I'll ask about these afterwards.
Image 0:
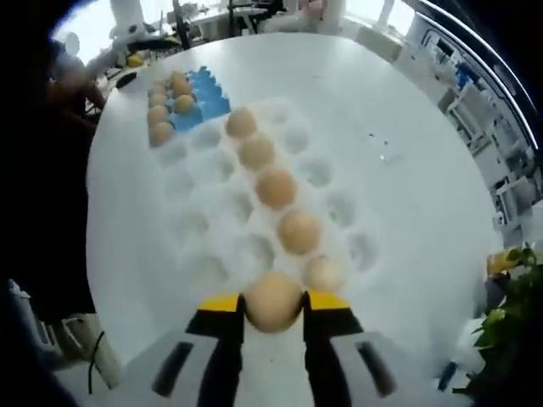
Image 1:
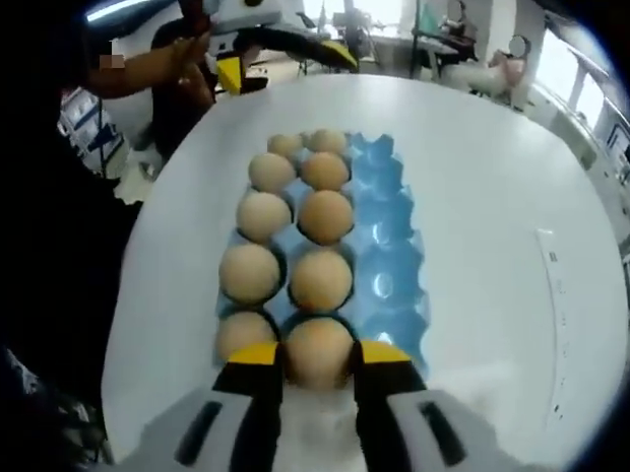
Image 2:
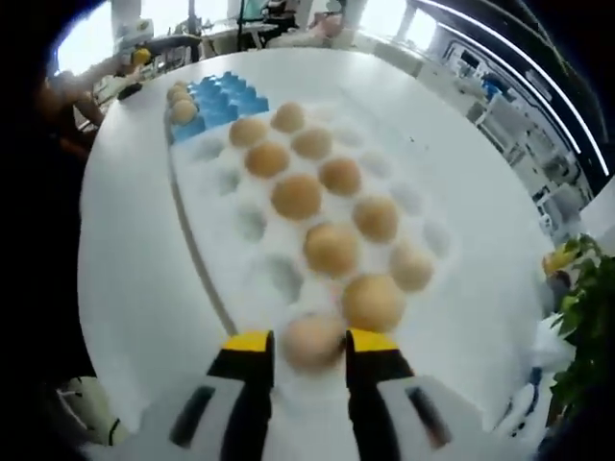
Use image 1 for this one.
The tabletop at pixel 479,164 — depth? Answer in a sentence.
From where the picture was taken, the tabletop at pixel 479,164 is about 0.226 metres away.
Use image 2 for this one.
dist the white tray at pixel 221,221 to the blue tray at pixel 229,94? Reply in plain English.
Straight-line distance, the white tray at pixel 221,221 to the blue tray at pixel 229,94: 0.228 metres.
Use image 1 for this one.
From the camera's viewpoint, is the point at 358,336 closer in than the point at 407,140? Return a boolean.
True
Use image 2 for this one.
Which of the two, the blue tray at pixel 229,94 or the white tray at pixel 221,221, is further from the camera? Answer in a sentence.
Looking at the blue tray at pixel 229,94 and the white tray at pixel 221,221, the one further back is the blue tray.
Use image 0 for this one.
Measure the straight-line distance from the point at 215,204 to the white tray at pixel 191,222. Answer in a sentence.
The segment joining the point at 215,204 and the white tray at pixel 191,222 has a length of 0.035 metres.
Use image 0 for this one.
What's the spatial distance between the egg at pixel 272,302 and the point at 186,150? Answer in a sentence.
Between the egg at pixel 272,302 and the point at 186,150, the distance is 0.214 metres.
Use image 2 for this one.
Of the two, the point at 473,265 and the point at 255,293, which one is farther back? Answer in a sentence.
Between the point at 473,265 and the point at 255,293, the object deeper in the scene is the point at 473,265.
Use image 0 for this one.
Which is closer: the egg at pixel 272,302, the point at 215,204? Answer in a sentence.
Depth-wise, of the egg at pixel 272,302 and the point at 215,204, the nearer is the egg at pixel 272,302.
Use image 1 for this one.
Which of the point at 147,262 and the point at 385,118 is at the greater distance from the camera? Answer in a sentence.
Of the point at 147,262 and the point at 385,118, the camera is farther from the point at 385,118.
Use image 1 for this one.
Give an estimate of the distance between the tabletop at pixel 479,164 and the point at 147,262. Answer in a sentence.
As the crow flies, the tabletop at pixel 479,164 to the point at 147,262 is 0.454 metres.
